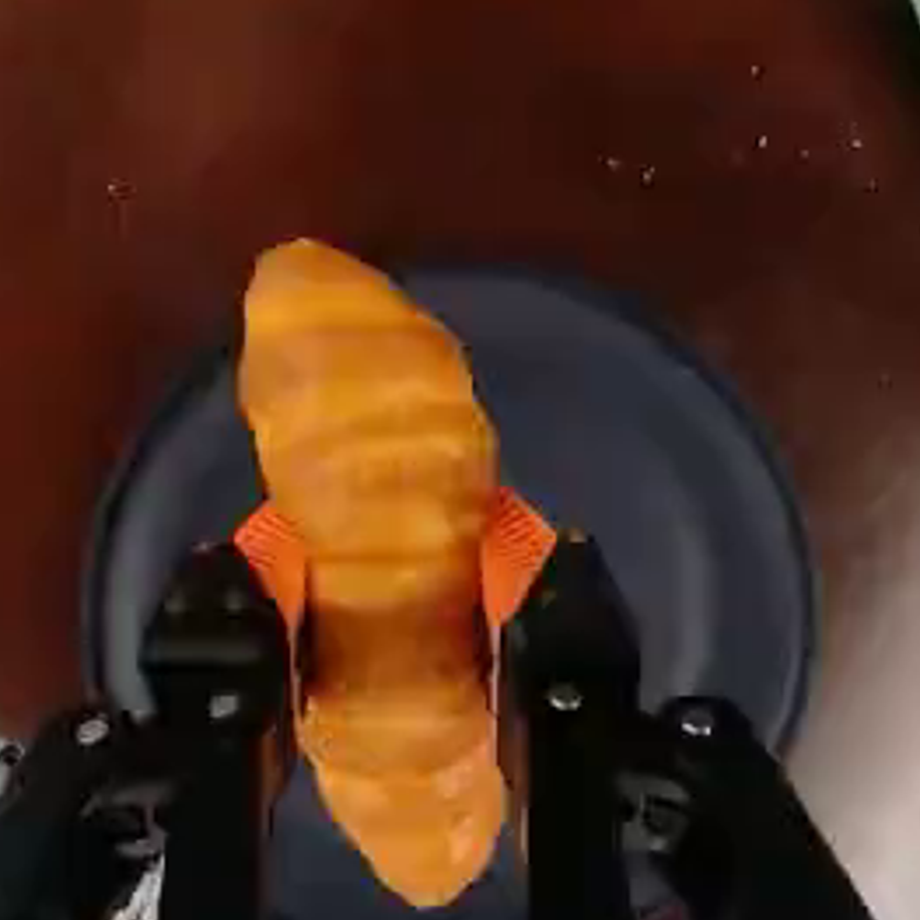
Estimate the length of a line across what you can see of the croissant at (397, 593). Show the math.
Physical size ≈ 13.1 cm
Endpoints: (337, 252), (451, 900)
Size in the image = √((451 − 337)² + (900 − 252)²) = 658 px
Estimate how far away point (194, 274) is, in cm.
29.7
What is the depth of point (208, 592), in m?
0.132
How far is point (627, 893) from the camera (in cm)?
10.2
